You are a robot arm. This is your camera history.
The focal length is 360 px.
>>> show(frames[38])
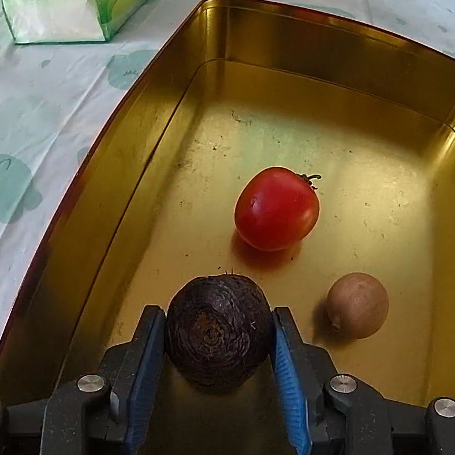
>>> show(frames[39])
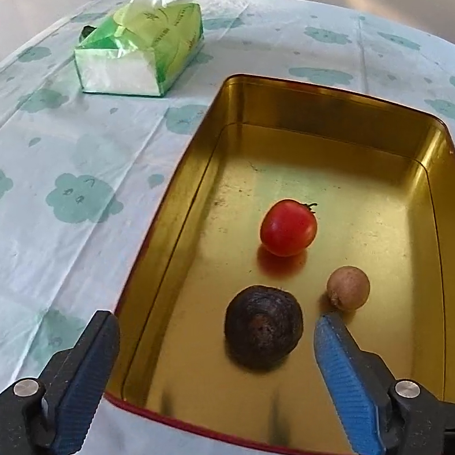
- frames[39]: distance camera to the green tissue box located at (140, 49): 11.3 inches.
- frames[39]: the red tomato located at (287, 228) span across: 1.3 inches.
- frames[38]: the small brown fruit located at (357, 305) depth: 4.7 inches.
